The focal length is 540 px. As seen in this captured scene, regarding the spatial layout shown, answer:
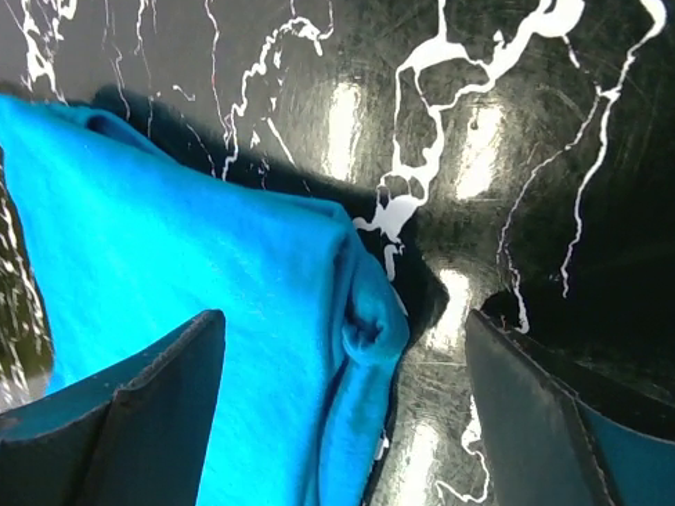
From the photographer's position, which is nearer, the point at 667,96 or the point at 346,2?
the point at 667,96

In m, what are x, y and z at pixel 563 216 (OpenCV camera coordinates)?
(0.054, -0.009, 0.127)

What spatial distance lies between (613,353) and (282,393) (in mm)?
101

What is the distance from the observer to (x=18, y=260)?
1.237 feet

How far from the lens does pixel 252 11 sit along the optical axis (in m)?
0.171

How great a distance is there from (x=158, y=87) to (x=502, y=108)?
144 mm

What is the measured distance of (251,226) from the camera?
16.5cm

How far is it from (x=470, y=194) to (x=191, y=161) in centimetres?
12.0

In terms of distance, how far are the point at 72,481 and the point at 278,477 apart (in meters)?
0.135

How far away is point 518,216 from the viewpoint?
135 millimetres

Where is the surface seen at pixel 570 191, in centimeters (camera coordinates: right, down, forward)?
(5.4, -1.4, 12.5)

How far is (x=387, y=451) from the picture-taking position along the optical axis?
0.191 meters

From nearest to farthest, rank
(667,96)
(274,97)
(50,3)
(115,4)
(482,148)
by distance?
(667,96) < (482,148) < (274,97) < (115,4) < (50,3)

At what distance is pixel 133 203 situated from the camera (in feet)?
0.632

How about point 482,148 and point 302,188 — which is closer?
point 482,148

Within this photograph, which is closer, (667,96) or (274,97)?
(667,96)

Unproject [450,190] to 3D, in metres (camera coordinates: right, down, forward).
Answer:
(0.030, -0.017, 0.145)

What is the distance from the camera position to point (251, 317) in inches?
6.89

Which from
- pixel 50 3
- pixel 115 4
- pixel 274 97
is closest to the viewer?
pixel 274 97

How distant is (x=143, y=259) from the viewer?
0.203 metres

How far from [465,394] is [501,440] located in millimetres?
45

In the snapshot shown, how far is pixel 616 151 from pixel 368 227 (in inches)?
2.89

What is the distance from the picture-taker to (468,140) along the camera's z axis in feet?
0.450
